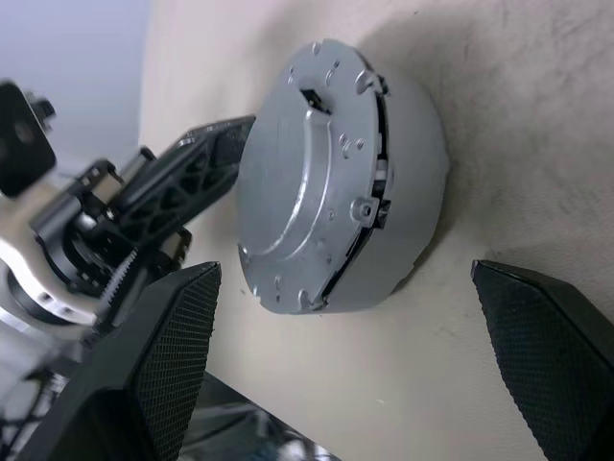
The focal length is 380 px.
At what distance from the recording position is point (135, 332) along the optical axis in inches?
2.46

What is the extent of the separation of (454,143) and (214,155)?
0.272 feet

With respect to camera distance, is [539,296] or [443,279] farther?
[443,279]

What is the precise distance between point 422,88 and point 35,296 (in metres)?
0.162

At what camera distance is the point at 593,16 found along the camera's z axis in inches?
3.10

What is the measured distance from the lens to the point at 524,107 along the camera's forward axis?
0.089m

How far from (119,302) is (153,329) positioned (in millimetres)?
94

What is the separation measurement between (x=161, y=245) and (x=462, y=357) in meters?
0.122

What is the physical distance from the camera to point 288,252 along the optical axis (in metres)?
0.106

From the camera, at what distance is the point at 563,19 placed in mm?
83

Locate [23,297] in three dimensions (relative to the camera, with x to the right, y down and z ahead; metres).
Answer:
(-0.117, 0.028, 0.157)

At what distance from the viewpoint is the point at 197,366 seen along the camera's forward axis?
8.1 cm

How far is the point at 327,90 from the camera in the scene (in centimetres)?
9.6

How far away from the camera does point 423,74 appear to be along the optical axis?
11.5 centimetres

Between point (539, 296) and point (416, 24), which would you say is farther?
point (416, 24)

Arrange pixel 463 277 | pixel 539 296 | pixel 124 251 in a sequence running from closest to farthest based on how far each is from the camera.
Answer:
1. pixel 539 296
2. pixel 463 277
3. pixel 124 251

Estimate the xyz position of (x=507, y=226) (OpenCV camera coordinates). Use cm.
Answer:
(5.1, -0.1, 9.2)

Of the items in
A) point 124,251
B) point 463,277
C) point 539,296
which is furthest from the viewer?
point 124,251

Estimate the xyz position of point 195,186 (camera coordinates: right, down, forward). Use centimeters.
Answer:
(-4.1, -1.7, 14.5)

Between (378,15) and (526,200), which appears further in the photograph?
(378,15)

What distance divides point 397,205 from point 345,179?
0.044ft

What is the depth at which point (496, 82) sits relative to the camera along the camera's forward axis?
3.75 inches

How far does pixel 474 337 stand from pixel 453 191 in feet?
0.128
